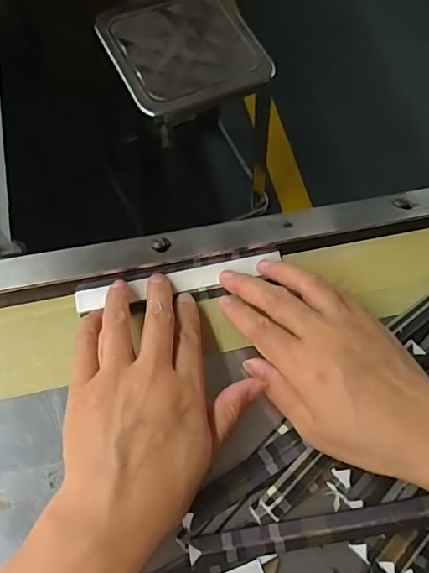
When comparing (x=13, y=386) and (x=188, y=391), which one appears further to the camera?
(x=13, y=386)

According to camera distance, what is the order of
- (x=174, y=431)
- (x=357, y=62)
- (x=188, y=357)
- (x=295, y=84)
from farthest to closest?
(x=295, y=84) > (x=357, y=62) > (x=188, y=357) > (x=174, y=431)

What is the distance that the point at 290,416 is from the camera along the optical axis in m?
0.29

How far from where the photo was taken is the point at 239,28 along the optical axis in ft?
3.27

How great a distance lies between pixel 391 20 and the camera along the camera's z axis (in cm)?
144.9

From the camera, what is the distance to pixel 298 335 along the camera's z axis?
0.29 metres

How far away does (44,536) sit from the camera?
0.737ft

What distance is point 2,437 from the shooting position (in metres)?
0.29

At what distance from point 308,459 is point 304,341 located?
0.232 feet

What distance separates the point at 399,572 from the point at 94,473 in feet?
0.59

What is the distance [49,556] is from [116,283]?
16.4 centimetres

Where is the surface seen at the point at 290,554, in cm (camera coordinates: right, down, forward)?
(4.2, 15.0, 27.5)

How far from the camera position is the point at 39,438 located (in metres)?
0.29

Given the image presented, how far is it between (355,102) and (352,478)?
1.39 m

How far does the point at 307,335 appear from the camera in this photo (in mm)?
289

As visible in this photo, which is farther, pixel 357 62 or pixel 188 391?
pixel 357 62

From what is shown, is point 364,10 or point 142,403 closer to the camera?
point 142,403

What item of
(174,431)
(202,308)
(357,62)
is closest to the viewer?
(174,431)

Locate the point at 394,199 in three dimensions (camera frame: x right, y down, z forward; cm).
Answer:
(13.6, -6.6, 38.0)

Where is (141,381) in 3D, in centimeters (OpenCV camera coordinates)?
(-4.0, 5.1, 26.8)

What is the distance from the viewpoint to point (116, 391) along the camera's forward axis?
267 millimetres

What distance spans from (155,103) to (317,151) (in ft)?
2.72

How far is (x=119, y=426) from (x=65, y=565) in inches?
2.59
